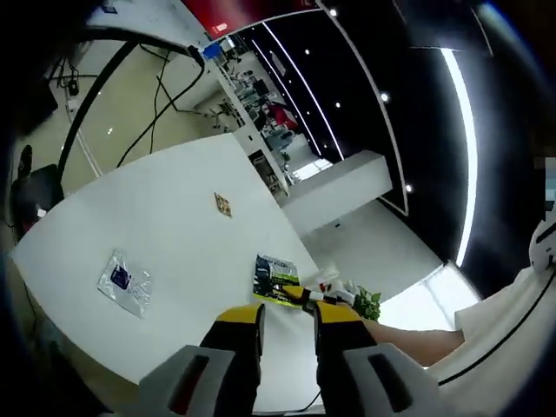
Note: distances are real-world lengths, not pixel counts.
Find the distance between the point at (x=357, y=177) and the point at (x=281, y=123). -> 2.79 metres
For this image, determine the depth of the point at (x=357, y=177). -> 2.83 metres
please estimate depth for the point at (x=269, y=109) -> 4.28 metres
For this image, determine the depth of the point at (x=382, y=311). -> 2.16 metres
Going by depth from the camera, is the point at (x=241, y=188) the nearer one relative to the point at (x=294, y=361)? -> no
